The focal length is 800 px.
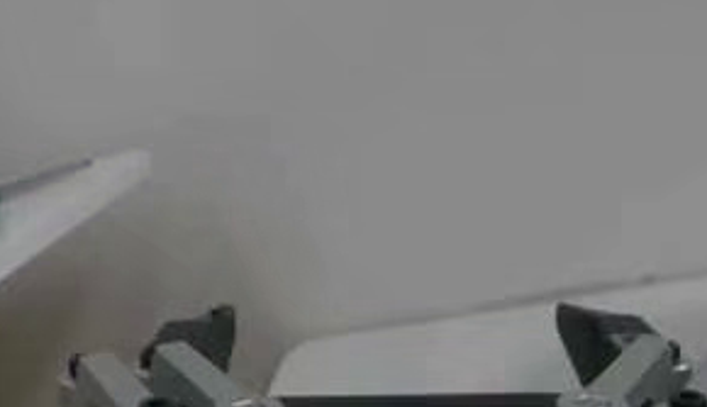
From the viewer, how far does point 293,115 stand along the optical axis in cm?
69.4

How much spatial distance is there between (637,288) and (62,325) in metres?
0.531

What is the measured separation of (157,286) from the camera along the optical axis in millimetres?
758

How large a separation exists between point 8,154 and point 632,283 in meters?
0.572

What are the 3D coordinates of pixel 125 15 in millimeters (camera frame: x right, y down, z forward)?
(-200, -165, 691)

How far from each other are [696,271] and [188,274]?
0.447 metres

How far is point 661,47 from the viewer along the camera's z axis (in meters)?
0.634

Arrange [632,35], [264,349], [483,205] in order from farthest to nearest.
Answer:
[264,349]
[483,205]
[632,35]

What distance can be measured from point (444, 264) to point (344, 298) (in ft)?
0.317

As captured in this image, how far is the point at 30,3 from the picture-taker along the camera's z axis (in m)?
0.700

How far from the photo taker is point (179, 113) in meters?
0.708

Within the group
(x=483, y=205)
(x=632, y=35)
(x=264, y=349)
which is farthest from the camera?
(x=264, y=349)

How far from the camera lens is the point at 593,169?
67.1 cm

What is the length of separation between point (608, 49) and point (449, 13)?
13.2cm

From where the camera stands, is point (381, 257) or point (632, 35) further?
point (381, 257)

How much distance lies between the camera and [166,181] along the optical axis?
727mm

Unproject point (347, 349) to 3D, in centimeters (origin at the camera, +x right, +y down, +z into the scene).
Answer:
(-0.5, 12.4, 70.2)

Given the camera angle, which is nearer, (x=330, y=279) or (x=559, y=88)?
(x=559, y=88)

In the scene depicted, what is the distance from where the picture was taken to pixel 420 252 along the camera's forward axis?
28.11 inches

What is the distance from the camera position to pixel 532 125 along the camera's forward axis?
667 mm

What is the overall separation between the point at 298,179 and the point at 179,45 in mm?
157

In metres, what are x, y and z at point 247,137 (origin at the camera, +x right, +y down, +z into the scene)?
(-0.094, -0.059, 0.706)
